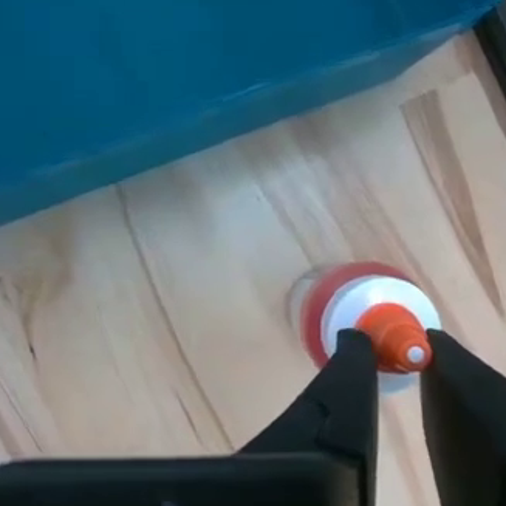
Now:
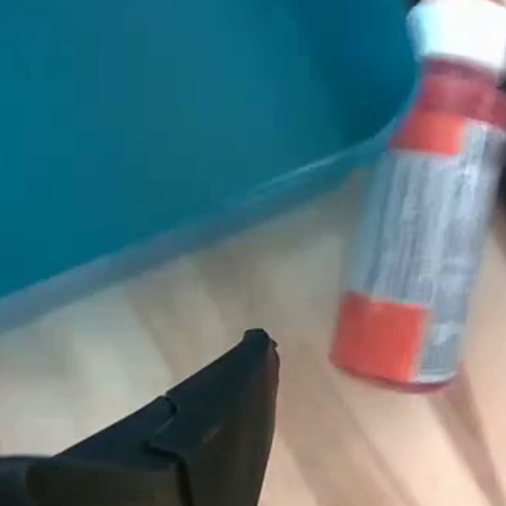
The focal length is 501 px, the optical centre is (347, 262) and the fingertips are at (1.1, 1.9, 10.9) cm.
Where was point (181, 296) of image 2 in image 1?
[280, 150]
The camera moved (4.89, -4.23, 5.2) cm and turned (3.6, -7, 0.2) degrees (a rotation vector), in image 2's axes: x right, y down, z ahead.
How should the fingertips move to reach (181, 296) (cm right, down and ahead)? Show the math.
Match in image 1: (280, 150)
Lens distortion: small
Without the rotation = (280, 150) rotated by (-3.6, 7, -0.2) degrees = (342, 184)
Parallax in x = 342 - 181 = 161 px
Pixels from centre = 342 - 347 = -5 px
Depth = (focal length * move right - pixels from centre * move ahead) / parallax = (501 * 4.89 - (-5) * 5.2) / 161 = (2449.89 - (-26)) / 161 = 2475.89 / 161 = 15.4 cm
Right of the camera = (x - centre x) * depth / focal length = (181 - 347) * 15.4 / 501 = -5.1 cm
Down from the camera = (y - centre y) * depth / focal length = (296 - 262) * 15.4 / 501 = 1.0 cm
From the fingertips = (right, down, depth) - fingertips = (-5.1, 1.0, 15.4) - (1.1, 1.9, 10.9) = (-6.2, -0.9, 4.5) cm
Would closing now pinch that exact spot? no
